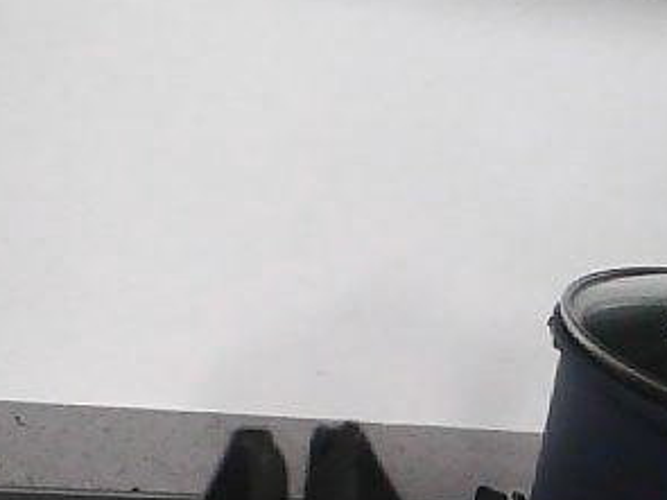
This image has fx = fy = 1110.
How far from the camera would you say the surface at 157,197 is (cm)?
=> 55.2 centimeters
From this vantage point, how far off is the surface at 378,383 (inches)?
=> 24.0 inches
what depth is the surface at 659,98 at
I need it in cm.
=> 59.6 centimeters
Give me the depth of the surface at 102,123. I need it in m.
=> 0.533 meters
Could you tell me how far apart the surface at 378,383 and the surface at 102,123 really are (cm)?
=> 20.5 centimeters
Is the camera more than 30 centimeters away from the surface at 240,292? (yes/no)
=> Yes
